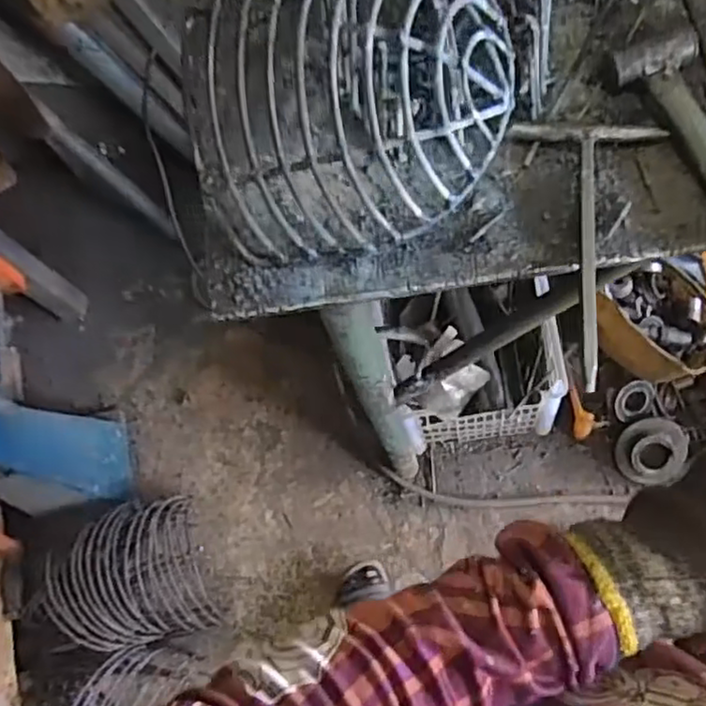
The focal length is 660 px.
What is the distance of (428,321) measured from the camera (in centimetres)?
133.3

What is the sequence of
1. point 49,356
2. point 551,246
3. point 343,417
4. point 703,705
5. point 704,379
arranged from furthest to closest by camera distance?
1. point 49,356
2. point 343,417
3. point 704,379
4. point 551,246
5. point 703,705

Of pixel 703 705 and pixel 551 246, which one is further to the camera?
pixel 551 246

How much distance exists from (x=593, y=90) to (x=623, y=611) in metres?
0.428

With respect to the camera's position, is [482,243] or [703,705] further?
[482,243]

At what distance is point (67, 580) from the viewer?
122.0cm

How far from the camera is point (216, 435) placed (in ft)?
4.788

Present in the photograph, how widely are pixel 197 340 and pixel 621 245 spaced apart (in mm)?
1189

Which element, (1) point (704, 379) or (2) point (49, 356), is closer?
(1) point (704, 379)

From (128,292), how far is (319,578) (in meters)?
0.764

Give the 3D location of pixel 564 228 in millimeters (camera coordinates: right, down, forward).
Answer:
(159, -90, 480)

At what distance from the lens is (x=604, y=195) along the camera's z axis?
49.5 cm

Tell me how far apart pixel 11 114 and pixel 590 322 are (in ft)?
3.376

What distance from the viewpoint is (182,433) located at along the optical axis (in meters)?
1.478

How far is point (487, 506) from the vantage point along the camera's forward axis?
4.195 feet

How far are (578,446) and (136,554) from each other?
866 millimetres

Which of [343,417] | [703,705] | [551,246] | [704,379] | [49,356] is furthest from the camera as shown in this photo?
[49,356]

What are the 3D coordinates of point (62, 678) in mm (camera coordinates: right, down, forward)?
(-544, 636, 1331)

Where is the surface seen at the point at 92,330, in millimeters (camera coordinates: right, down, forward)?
(-549, -34, 1591)

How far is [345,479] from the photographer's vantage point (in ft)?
4.494

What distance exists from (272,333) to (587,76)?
101.8 cm

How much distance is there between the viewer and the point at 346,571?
132.0 cm

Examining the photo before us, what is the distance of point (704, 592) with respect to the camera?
26.8cm
